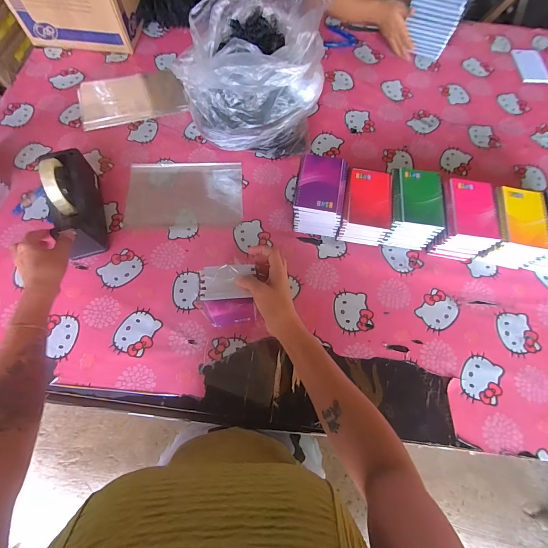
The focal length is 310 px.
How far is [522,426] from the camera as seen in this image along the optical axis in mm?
537

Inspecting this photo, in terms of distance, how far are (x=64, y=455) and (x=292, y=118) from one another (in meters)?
1.53

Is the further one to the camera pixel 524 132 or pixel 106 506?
pixel 524 132

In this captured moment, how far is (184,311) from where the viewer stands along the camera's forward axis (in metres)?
0.59

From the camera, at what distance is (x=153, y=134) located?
2.528ft

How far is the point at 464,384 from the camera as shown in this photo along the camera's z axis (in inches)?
22.27

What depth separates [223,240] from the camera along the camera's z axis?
654 mm

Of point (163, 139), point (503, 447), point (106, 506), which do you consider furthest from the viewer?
point (163, 139)

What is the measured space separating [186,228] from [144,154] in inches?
9.63

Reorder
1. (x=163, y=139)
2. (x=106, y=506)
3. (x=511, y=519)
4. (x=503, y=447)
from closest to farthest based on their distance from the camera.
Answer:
1. (x=106, y=506)
2. (x=503, y=447)
3. (x=163, y=139)
4. (x=511, y=519)

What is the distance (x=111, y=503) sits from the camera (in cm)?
23.3

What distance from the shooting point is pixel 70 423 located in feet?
4.24

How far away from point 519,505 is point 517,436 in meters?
1.21

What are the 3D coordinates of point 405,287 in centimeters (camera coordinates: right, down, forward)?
(26.9, 2.8, 62.8)

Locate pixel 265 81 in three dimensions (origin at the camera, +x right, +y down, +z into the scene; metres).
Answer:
(-0.015, -0.336, 0.537)

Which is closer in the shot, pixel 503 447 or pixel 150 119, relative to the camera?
pixel 503 447

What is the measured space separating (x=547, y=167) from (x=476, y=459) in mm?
1217

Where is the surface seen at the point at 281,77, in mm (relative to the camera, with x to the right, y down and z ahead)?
(13, -338, 529)

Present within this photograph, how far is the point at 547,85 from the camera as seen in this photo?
903 mm

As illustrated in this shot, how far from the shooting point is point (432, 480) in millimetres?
1304

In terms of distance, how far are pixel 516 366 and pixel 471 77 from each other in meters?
0.82

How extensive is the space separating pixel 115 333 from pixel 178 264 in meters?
0.17

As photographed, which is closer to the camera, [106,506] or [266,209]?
[106,506]
